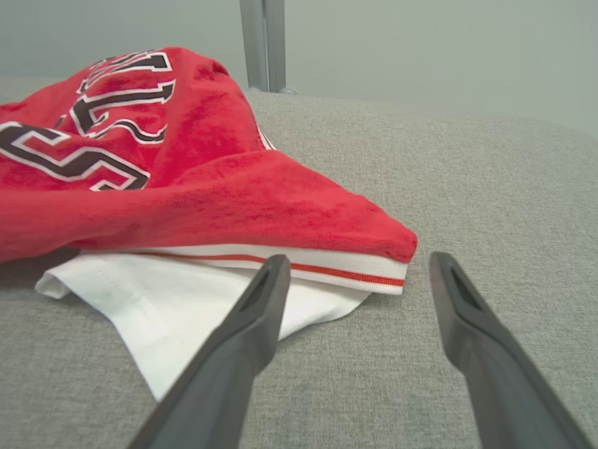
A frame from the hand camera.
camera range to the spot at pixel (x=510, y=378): 6.3 cm
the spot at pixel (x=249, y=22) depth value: 60.7 cm
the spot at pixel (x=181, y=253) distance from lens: 18.3 cm
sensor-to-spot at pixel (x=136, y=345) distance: 15.8 cm
